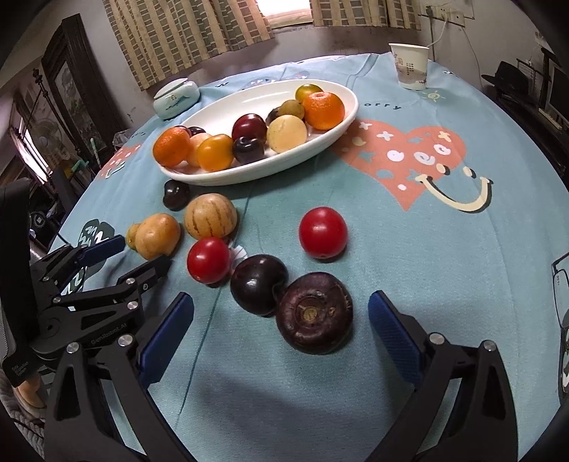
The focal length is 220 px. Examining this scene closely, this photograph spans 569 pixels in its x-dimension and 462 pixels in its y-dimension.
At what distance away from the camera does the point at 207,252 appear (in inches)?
5.31

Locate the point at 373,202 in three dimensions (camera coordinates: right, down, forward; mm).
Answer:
(69, -23, 155)

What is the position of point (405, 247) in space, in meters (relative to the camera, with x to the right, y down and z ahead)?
(0.080, 0.010, 0.127)

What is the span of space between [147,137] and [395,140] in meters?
0.554

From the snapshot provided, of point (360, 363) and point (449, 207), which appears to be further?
point (449, 207)

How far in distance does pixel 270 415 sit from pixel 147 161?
1.325 ft

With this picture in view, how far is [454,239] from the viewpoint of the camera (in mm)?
116

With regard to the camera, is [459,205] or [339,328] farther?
[459,205]

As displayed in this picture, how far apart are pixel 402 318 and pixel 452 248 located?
0.254 ft

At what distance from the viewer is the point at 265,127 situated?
0.683 ft

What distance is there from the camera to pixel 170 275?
0.538ft

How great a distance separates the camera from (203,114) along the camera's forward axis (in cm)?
30.5

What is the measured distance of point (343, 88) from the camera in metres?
0.235

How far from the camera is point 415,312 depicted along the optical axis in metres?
0.101

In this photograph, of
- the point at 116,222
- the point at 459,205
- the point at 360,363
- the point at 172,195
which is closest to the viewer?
the point at 360,363

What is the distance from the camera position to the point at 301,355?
106 millimetres

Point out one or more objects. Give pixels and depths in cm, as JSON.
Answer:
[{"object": "dark plum", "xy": [259, 284], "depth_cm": 11.5}, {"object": "blue tablecloth", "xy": [391, 248], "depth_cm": 12.9}, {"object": "dark wrinkled fruit", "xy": [315, 313], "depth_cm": 10.2}]

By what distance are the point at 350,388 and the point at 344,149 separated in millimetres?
201
